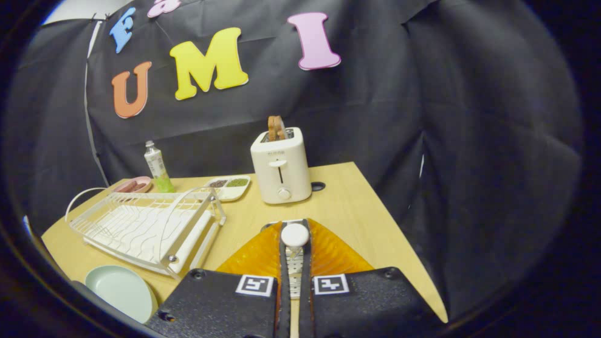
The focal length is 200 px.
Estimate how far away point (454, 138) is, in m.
0.526
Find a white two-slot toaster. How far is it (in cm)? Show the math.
Pixel: (281, 167)
Endpoints: (255, 170), (306, 162)
Size in pixels = √((306 - 255)² + (170 - 162)²) = 52 px
Real size ≈ 11.8 cm
Depth = focal length · real size / size in pixels = 200 · 11.8 / 52 = 45.4 cm
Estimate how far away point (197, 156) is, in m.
0.781
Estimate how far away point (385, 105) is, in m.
0.717
